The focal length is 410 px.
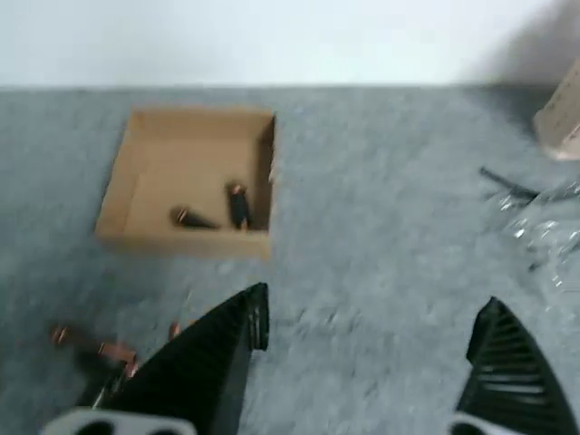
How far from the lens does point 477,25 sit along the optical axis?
0.44 metres

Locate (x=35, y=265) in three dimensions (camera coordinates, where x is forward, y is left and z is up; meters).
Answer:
(0.391, 0.253, -0.045)

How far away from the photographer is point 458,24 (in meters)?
0.44

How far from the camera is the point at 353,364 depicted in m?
0.35

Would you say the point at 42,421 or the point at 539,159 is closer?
the point at 42,421

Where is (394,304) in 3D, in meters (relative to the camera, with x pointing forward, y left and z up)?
(0.376, -0.087, -0.079)

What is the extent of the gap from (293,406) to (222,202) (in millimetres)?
206

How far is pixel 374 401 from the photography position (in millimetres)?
336

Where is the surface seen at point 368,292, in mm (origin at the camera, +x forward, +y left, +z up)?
(381, -63, -69)

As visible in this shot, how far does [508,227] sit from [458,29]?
0.22 meters

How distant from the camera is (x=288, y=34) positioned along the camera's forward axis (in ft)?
1.46

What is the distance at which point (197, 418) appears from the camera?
78 mm

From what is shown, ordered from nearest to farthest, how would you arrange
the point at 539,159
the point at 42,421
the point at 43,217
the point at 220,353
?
the point at 220,353 → the point at 42,421 → the point at 43,217 → the point at 539,159

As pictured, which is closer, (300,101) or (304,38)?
(304,38)

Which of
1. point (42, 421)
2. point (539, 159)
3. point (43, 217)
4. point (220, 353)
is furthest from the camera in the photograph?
point (539, 159)

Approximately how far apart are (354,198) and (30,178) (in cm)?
34.6

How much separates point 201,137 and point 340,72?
0.18 metres

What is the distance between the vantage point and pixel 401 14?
428 millimetres

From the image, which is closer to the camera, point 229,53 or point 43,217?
point 43,217

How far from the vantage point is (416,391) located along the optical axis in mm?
340

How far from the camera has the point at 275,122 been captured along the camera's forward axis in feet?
1.38

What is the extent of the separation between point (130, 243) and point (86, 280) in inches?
2.30

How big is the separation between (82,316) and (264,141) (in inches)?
9.85
